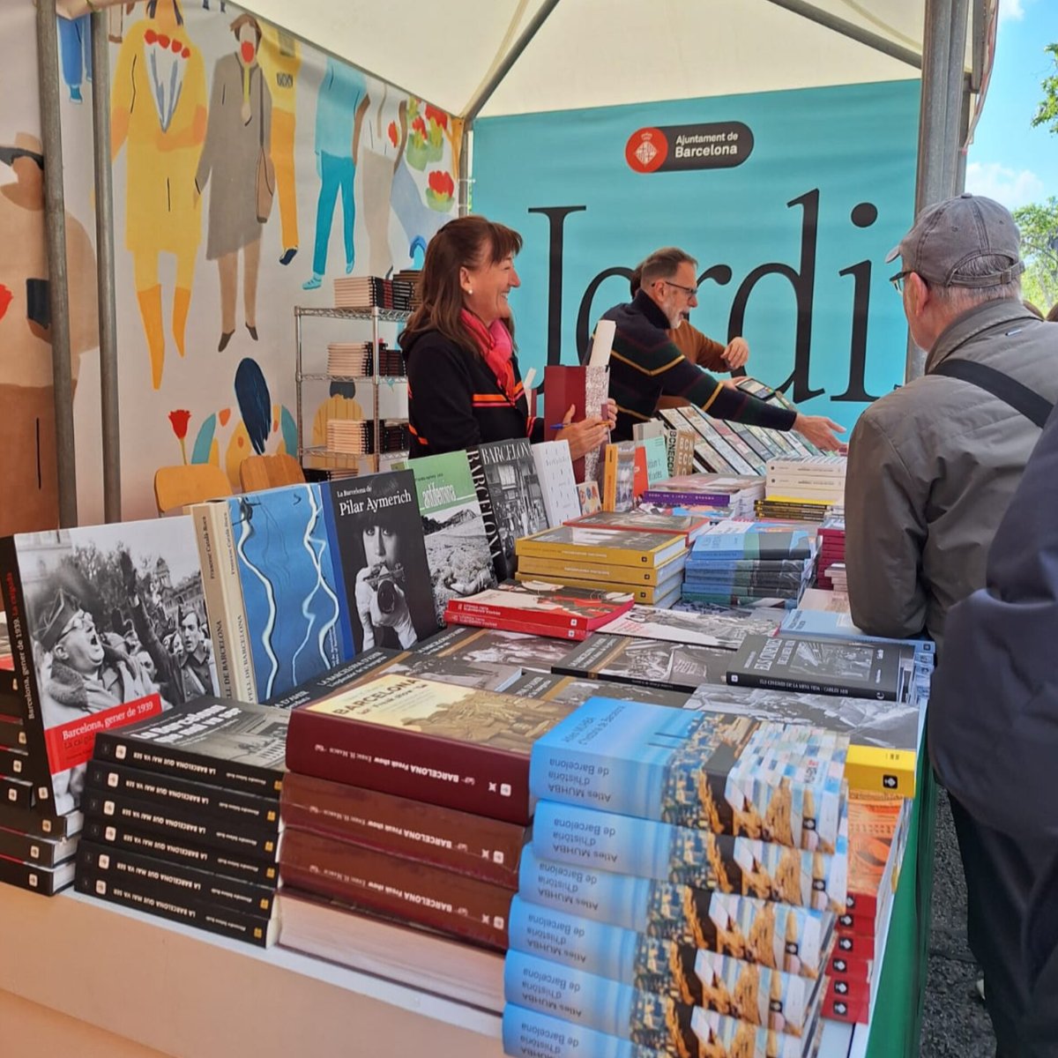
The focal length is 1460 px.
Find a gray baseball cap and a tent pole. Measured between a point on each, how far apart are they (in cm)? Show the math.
Gray baseball cap: at (961, 242), depth: about 247.3 cm
Tent pole: at (108, 277), depth: about 421.7 cm
Gap across the image: about 195.9 cm
Depth gap = 421.7 - 247.3 = 174.4 cm
Total distance = sqrt(gap across the image^2 + depth gap^2) = sqrt(195.9^2 + 174.4^2) = 262.3 cm
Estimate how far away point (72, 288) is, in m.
4.193
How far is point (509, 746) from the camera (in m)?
1.807
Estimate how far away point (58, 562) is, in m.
1.956
